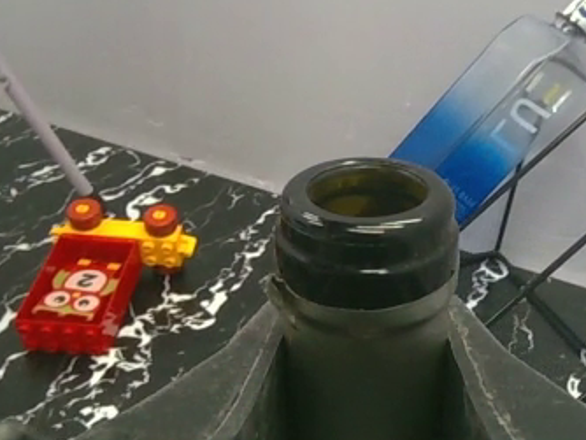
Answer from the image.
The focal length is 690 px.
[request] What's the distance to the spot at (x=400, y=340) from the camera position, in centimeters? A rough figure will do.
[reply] 10
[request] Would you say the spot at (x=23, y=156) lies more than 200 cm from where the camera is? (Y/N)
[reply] N
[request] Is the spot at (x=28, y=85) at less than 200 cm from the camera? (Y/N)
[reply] Y
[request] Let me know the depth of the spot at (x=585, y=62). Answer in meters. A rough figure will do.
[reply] 0.54
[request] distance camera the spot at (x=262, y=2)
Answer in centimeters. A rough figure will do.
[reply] 67
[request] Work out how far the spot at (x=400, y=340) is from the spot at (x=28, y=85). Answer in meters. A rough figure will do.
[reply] 0.86
